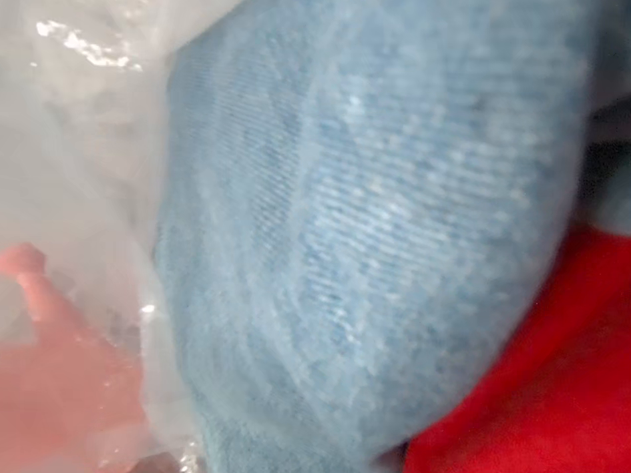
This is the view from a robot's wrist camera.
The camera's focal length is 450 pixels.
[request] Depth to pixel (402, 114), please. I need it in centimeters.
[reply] The depth is 5.3 cm.
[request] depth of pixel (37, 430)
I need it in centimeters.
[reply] About 38.4 cm.
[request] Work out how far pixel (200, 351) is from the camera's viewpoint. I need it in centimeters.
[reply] 14.0 cm from the camera.
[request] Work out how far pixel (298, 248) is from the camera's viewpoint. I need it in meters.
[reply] The depth is 0.075 m.
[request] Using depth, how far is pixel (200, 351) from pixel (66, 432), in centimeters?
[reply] Around 31.4 cm.
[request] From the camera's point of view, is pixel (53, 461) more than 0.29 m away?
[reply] Yes.
